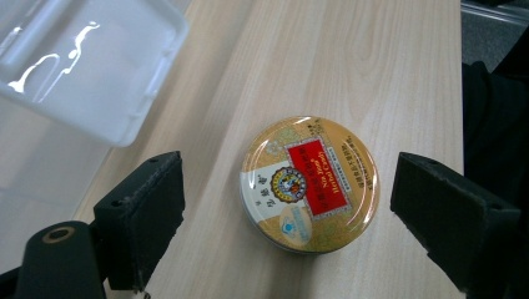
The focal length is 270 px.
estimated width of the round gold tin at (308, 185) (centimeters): 7
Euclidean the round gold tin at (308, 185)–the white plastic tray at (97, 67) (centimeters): 10
